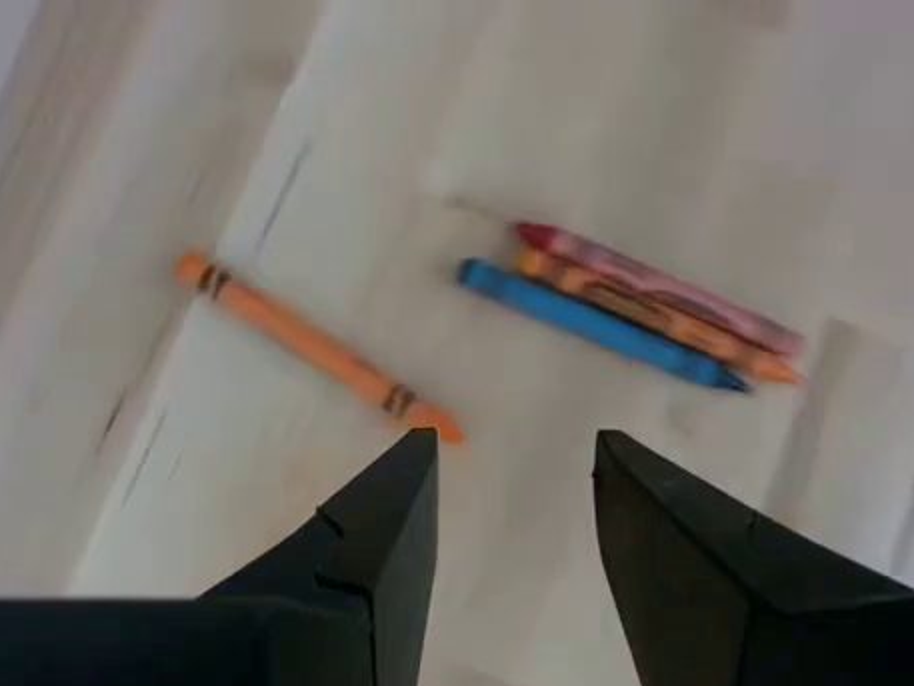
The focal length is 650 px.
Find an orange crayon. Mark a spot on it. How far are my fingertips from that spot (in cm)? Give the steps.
Where the fingertips would meet: at (529, 466), depth ≈ 10.9 cm
Orange crayon: at (313, 345), depth ≈ 18.0 cm
Forward = object depth - fingertip depth = 18.0 - 10.9 = 7.1 cm
Right of the fingertips ≈ -5.3 cm
Down from the fingertips ≈ -2.1 cm
Straight-line distance = √(forward² + right² + down²) = √(7.1² + (-5.3)² + (-2.1)²) = 9.1 cm
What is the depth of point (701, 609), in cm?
7.1
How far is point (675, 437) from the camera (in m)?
0.192
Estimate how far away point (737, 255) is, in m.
0.198
